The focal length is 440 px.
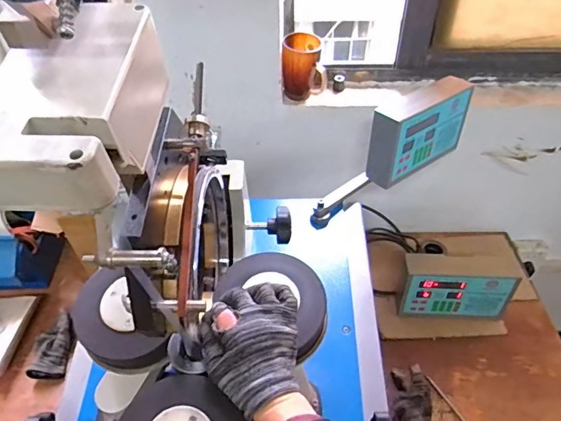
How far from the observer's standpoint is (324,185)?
1.05 m

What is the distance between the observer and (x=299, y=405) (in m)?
0.43

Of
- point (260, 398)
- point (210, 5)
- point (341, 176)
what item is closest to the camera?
point (260, 398)

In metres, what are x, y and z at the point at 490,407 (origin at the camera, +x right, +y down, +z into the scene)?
(0.397, 0.373, 0.838)

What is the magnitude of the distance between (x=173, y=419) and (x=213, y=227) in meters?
0.29

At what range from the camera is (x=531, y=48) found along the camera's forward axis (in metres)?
0.93

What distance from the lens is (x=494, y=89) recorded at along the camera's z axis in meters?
0.96

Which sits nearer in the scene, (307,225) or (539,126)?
(307,225)

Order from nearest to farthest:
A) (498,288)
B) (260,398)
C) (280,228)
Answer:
(260,398), (280,228), (498,288)

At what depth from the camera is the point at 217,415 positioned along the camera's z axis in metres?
0.44

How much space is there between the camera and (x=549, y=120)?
0.95 m

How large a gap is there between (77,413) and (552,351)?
2.978ft

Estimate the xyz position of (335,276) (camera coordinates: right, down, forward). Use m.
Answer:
(0.098, 0.118, 0.794)

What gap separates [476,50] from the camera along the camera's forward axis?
943 mm

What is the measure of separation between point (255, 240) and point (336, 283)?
0.567 feet

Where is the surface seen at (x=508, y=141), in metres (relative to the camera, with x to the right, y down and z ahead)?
(0.510, -0.155, 0.991)

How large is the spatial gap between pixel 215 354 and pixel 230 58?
0.61 metres

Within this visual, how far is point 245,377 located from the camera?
42.8cm

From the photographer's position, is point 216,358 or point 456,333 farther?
point 456,333

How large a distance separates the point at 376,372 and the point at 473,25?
720 mm

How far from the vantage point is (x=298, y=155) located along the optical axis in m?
1.02

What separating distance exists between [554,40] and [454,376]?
2.365 feet

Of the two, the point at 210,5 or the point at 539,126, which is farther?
the point at 539,126
